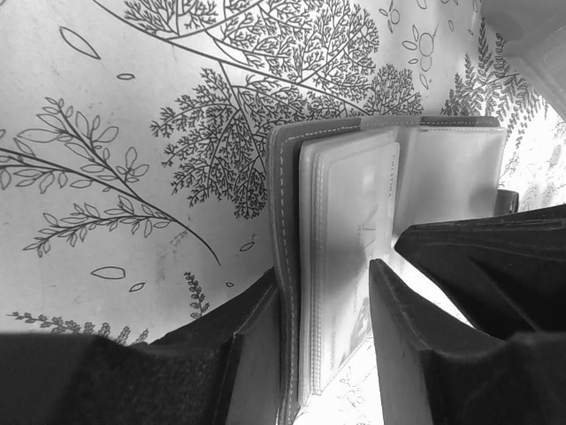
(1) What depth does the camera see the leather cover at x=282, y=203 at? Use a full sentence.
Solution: The distance from the camera to the leather cover at x=282, y=203 is 11.3 cm.
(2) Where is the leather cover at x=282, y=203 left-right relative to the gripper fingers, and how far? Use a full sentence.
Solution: I need to move sideways to line up with the leather cover at x=282, y=203, and the move is 1.4 cm left.
